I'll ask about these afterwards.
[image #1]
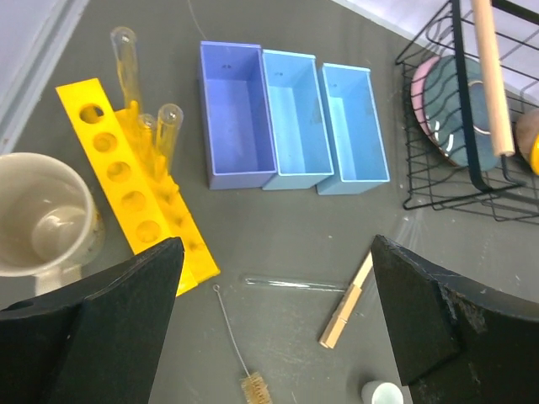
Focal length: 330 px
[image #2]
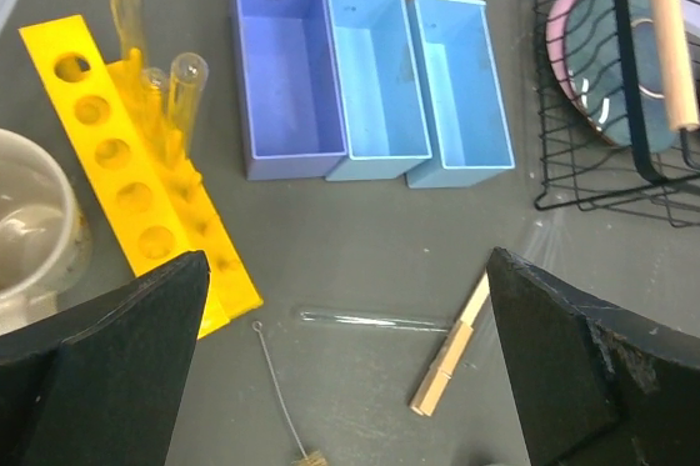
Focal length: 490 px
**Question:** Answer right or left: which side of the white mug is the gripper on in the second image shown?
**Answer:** right

